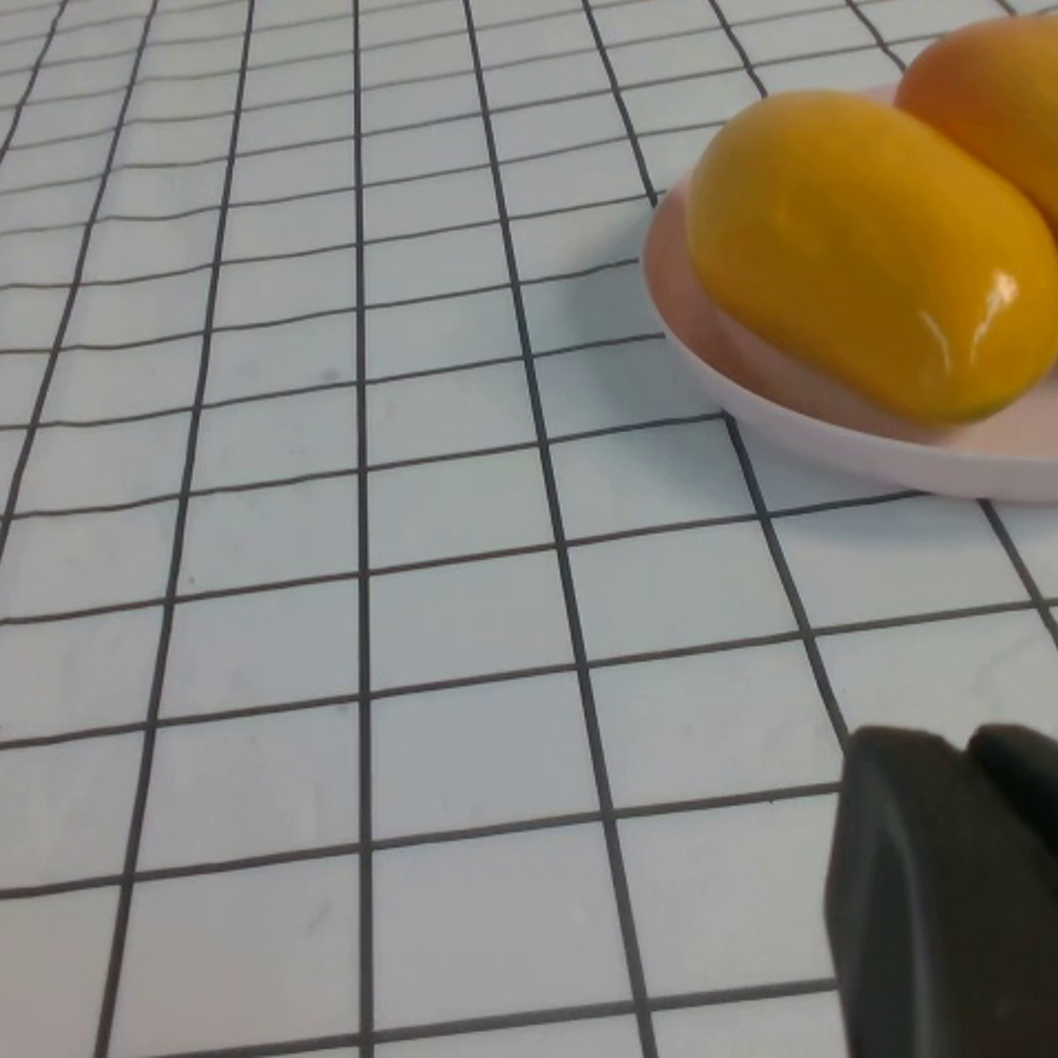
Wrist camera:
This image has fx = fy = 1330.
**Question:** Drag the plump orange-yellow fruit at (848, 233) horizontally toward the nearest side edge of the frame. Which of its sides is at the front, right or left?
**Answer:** right

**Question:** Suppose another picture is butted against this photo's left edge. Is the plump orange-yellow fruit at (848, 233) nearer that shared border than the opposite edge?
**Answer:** no

